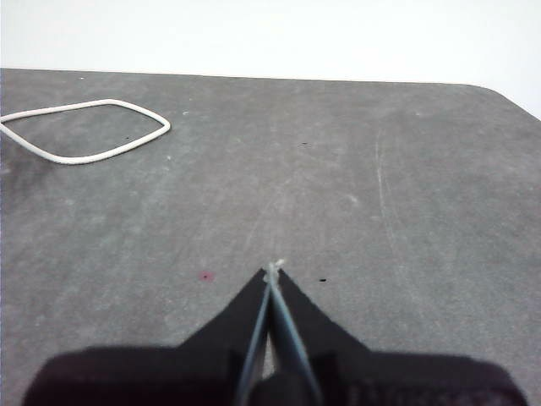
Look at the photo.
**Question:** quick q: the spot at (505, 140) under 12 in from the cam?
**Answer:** No

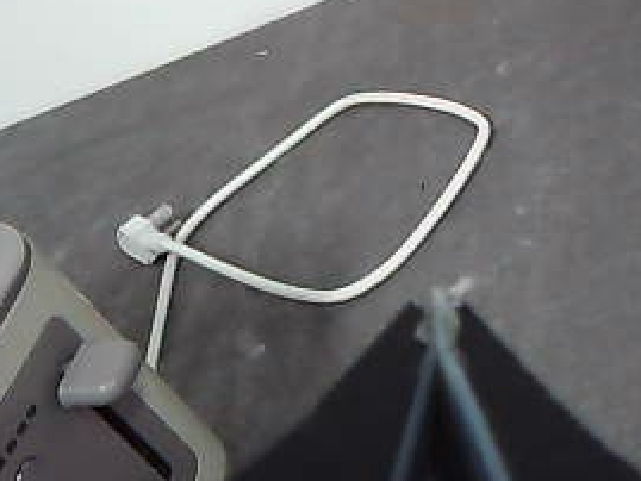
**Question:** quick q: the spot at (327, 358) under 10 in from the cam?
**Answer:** No

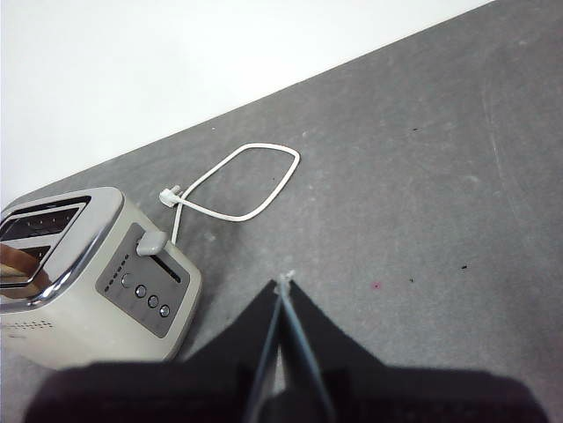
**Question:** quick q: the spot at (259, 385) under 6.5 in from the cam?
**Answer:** Yes

